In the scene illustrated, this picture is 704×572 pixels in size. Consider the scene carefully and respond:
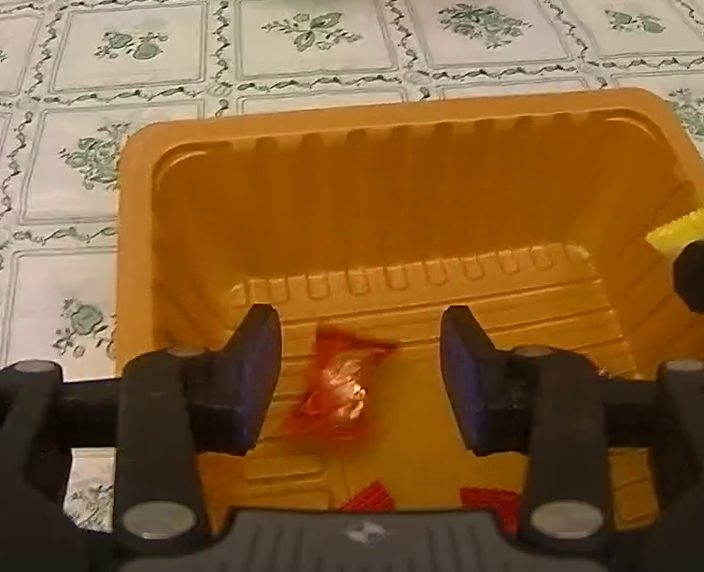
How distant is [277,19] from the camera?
373mm

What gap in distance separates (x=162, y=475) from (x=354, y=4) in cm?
36.2

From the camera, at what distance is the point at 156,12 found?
1.224 ft

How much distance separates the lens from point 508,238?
29.1 cm

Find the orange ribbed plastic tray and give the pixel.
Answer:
(384, 131)

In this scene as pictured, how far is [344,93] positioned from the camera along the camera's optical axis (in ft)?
1.118

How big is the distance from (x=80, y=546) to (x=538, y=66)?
13.97 inches

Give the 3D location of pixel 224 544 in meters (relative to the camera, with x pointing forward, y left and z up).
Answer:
(0.063, 0.012, -0.025)

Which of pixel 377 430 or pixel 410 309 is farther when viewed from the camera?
pixel 410 309

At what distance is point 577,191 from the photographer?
0.280m

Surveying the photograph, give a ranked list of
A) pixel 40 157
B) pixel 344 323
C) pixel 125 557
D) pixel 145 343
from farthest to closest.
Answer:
1. pixel 40 157
2. pixel 344 323
3. pixel 145 343
4. pixel 125 557

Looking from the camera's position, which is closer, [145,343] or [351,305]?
[145,343]

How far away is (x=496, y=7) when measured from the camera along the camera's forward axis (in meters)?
0.391

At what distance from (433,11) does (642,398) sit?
34.1 centimetres

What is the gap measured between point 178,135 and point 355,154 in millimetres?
64

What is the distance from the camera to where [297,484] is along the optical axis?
23.9cm

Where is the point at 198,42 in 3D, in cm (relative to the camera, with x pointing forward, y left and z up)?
(35.9, 8.5, 13.1)

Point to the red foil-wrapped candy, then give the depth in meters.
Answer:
[342,388], 0.251 meters

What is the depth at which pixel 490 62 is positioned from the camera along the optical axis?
36.0cm
